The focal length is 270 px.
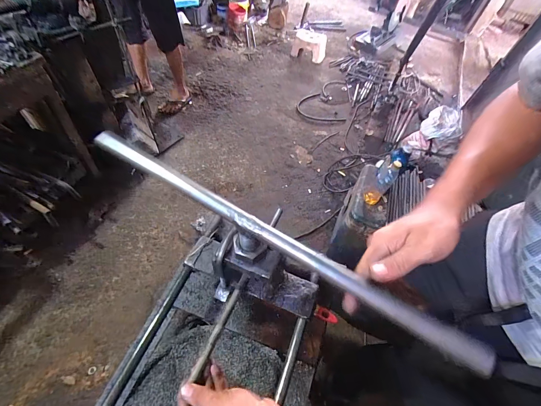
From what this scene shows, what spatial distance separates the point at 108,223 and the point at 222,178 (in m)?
0.59

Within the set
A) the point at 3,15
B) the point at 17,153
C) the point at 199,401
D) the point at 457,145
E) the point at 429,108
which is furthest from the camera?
the point at 429,108

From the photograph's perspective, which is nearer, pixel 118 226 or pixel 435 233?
pixel 435 233

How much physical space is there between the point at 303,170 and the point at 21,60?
1259 millimetres

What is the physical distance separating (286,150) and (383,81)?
1125 millimetres

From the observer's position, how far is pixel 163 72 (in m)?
2.12

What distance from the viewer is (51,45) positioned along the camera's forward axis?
960 mm

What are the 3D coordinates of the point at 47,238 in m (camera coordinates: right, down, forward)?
(-0.929, 0.149, 1.123)

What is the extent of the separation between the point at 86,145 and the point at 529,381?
1569 millimetres

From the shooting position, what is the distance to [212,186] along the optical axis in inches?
56.99

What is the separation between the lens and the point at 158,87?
6.153 feet

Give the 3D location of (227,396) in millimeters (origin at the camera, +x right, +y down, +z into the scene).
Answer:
(-49, 222, 309)

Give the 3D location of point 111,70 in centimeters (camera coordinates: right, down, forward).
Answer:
(-74.9, -62.6, 127.1)

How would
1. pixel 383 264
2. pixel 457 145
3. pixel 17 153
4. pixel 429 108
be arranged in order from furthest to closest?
pixel 429 108
pixel 457 145
pixel 17 153
pixel 383 264

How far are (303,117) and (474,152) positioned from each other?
5.356 ft

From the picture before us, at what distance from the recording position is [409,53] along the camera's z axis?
4.877ft

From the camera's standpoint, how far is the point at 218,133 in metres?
1.70

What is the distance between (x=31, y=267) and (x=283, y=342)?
1181 millimetres

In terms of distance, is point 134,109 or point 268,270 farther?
point 134,109

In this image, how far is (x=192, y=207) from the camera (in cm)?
136.2

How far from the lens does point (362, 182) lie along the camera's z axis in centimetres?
107.3

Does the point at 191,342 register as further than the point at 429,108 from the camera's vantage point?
No

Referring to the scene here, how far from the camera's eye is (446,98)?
2.15 meters
